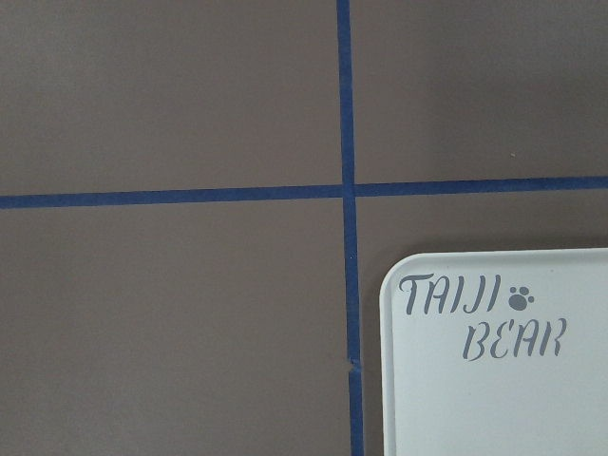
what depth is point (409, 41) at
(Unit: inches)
About 13 inches.
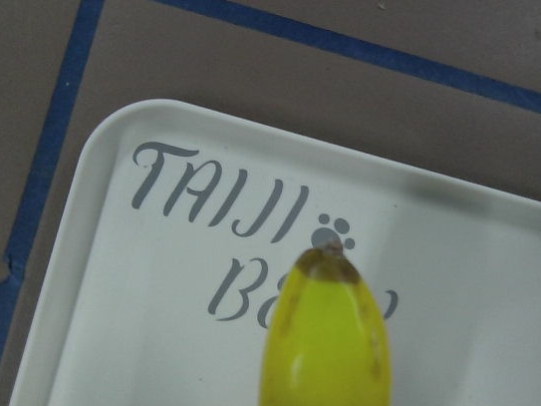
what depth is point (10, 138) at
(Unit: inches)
About 8 inches.
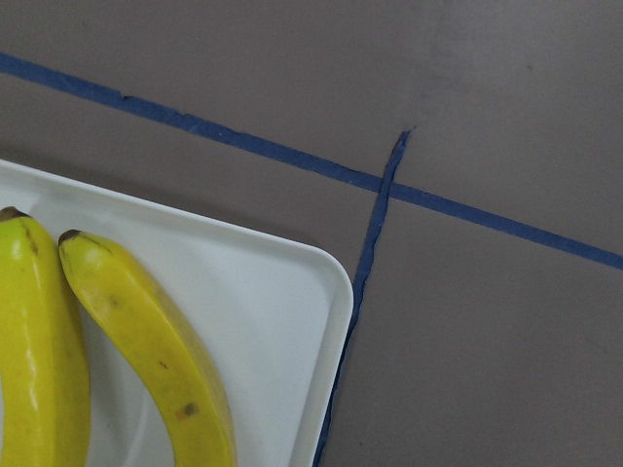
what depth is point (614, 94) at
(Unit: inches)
About 13 inches.
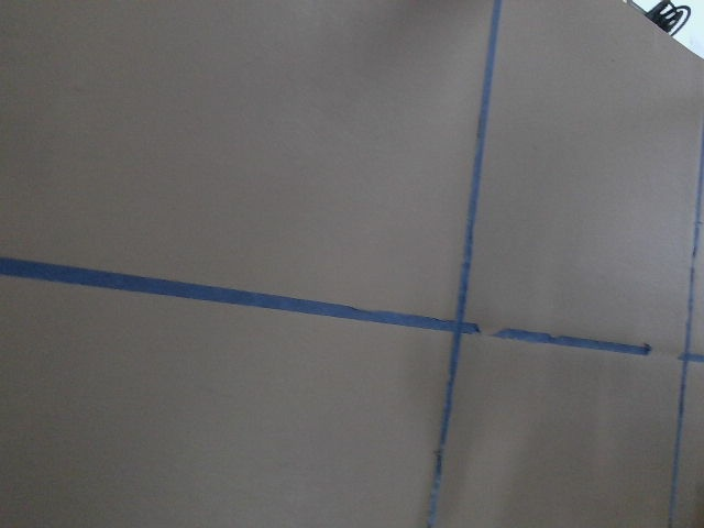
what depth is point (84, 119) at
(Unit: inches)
About 12 inches.
